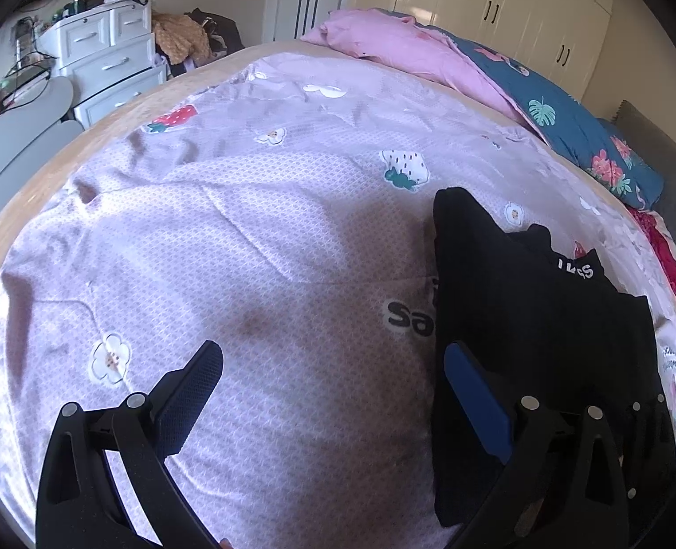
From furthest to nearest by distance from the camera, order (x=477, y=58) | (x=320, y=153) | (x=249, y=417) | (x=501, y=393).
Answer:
(x=477, y=58) > (x=320, y=153) > (x=249, y=417) > (x=501, y=393)

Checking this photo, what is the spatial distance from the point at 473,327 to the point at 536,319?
0.250 ft

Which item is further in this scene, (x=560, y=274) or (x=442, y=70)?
(x=442, y=70)

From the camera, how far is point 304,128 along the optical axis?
0.908 ft

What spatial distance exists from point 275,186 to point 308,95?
0.837ft

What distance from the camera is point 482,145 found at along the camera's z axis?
371 millimetres

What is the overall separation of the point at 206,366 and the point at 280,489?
7.0 cm

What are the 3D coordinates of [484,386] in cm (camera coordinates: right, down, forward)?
(5.0, 3.8, 7.7)

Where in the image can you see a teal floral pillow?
(590,134)

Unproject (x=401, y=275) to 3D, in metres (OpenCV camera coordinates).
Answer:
(0.044, 0.000, 0.185)

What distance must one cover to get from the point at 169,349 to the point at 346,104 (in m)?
0.380

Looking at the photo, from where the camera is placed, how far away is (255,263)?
16.8cm

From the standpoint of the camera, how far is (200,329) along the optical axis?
13.7 cm

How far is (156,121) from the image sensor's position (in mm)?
246

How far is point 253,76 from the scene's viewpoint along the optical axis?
0.385m

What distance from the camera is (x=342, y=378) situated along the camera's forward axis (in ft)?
0.453

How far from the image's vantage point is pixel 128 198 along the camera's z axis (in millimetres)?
172

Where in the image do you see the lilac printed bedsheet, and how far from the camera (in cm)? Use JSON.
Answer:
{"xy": [244, 236], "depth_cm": 17.6}

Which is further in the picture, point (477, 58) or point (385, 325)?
point (477, 58)

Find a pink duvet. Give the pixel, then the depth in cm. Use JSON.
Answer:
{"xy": [412, 54], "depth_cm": 72.5}
